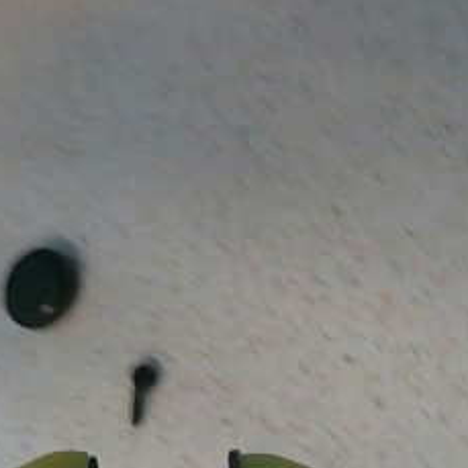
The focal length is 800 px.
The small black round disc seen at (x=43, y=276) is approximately 1.9 in in width.
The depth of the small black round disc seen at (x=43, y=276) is 18.4 in.
